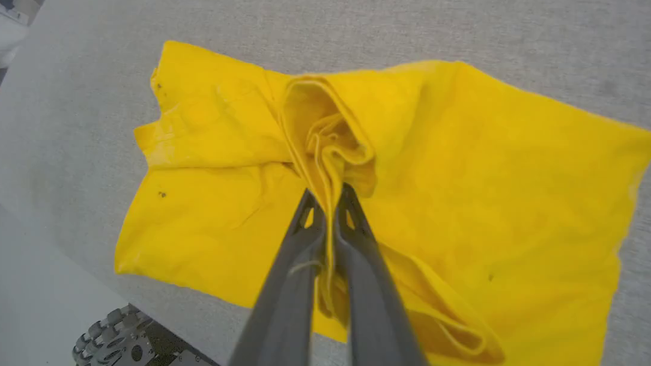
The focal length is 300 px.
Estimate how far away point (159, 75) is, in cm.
23.8
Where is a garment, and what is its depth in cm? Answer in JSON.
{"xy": [505, 188], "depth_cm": 15.4}
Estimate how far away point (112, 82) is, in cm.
31.3
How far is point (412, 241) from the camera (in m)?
0.16
